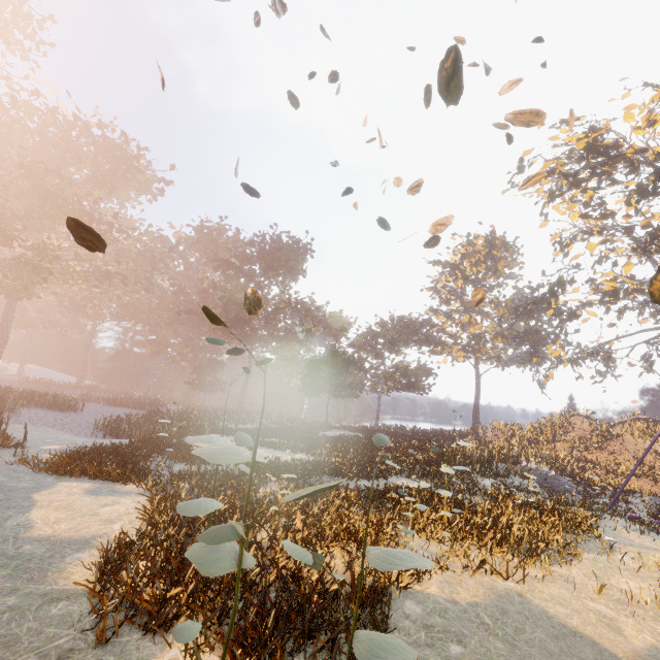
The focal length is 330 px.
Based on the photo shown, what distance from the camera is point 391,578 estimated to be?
529 cm

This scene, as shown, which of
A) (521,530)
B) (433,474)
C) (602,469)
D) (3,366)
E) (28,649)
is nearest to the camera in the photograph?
(28,649)

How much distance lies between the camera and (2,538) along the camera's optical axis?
5.62 m

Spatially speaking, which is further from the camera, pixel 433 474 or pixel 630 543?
pixel 433 474

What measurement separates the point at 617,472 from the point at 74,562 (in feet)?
108

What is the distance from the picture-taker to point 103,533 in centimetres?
620

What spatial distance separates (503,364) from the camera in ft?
179

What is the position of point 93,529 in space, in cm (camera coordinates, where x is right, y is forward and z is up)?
(-454, 633, -383)

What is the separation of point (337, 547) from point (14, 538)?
18.3ft

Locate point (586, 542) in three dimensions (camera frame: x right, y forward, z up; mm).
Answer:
(6443, 8297, -5354)

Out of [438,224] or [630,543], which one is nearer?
[438,224]

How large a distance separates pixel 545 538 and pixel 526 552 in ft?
4.26

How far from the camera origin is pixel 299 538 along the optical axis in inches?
249

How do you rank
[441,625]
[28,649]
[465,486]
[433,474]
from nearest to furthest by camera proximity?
[28,649] → [441,625] → [465,486] → [433,474]

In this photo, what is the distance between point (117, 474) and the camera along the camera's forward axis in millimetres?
9578

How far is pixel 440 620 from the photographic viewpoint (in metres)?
4.70

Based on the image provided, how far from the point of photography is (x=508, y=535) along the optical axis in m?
8.12

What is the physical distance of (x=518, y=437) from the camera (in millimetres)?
30266

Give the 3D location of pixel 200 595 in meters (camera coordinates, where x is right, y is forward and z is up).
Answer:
(-1.65, 4.20, -3.38)

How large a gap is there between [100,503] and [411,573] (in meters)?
7.10

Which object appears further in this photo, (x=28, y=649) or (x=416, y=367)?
(x=416, y=367)

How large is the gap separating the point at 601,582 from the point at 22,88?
59.6 metres

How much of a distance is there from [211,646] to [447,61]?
19.0ft
